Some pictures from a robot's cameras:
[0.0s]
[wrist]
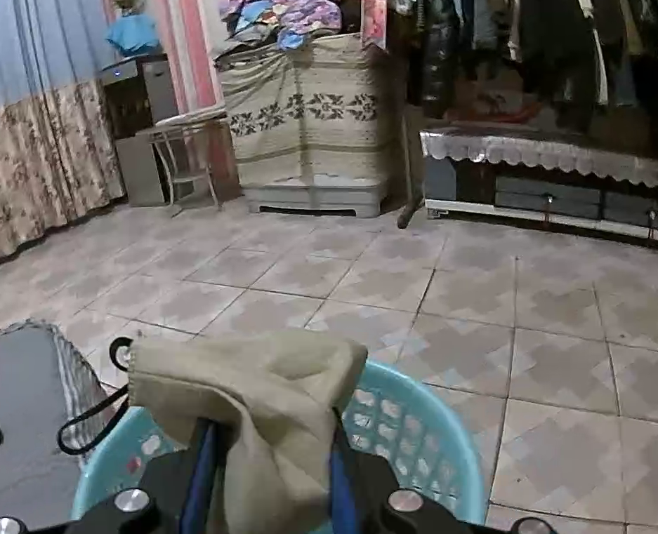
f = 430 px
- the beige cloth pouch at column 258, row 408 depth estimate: 9.9 cm.
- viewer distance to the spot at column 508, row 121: 193.6 cm.
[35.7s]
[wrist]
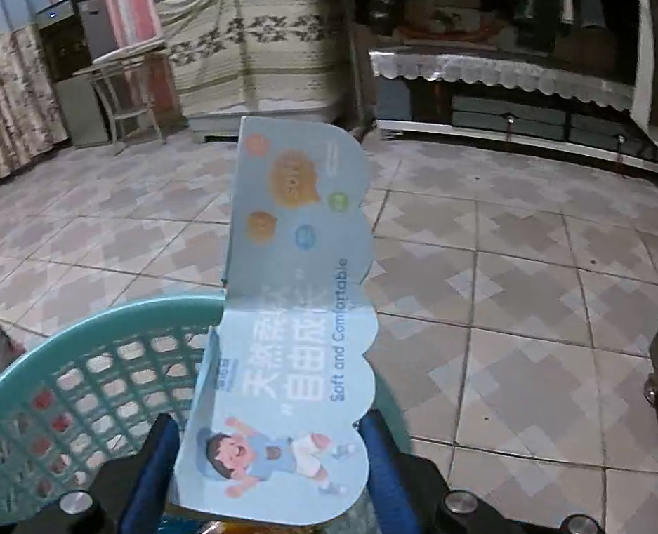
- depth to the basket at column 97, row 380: 24.6 cm.
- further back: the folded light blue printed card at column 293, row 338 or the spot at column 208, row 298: The spot at column 208, row 298.
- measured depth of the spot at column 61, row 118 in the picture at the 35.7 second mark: 244.1 cm.
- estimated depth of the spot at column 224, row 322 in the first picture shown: 133.0 cm.
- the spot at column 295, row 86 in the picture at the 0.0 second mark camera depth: 186.6 cm.
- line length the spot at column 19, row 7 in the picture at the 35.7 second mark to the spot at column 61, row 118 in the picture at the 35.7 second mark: 90.3 cm.
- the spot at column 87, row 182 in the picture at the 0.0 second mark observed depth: 261.1 cm.
